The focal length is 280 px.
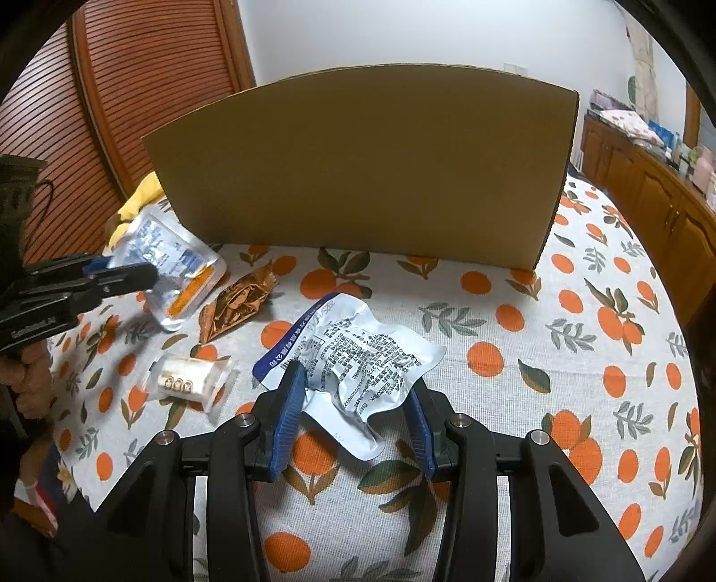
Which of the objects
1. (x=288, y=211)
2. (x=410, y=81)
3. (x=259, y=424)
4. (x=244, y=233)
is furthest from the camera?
(x=244, y=233)

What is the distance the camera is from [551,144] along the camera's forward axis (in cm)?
9.4

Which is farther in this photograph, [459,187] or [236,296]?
[236,296]

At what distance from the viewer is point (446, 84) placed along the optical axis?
93mm

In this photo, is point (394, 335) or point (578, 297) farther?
point (578, 297)

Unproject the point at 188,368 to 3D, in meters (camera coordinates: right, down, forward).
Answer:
(-0.089, 0.040, 0.129)

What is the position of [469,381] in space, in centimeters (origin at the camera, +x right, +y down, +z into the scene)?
(5.7, 4.1, 12.0)

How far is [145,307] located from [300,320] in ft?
0.517

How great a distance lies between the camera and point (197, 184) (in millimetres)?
182

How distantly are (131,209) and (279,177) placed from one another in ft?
2.003

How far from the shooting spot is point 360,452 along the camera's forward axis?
0.097m

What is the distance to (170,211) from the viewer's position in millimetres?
326

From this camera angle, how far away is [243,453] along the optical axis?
6.4cm

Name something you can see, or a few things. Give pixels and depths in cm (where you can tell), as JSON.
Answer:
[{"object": "copper foil wrapper", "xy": [237, 305], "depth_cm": 15.9}, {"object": "crumpled white-and-blue snack packet", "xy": [358, 358], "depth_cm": 11.2}, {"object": "slatted wooden door", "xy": [67, 112]}, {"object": "wooden sideboard", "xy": [649, 188]}]

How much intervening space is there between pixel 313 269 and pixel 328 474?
0.131 m

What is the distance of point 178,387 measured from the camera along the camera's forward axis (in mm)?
123

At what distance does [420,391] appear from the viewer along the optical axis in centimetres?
9.4

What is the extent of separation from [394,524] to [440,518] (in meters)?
0.019
